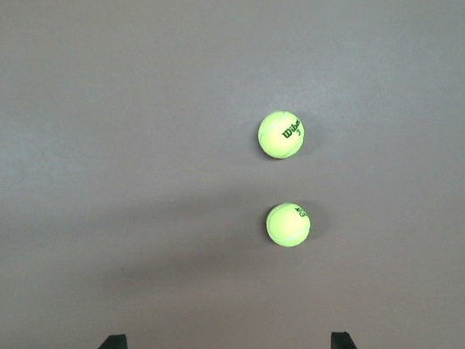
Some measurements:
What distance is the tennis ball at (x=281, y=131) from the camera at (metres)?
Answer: It's 0.486 metres away.
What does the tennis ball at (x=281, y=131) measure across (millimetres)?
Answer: That'd be about 64 millimetres.
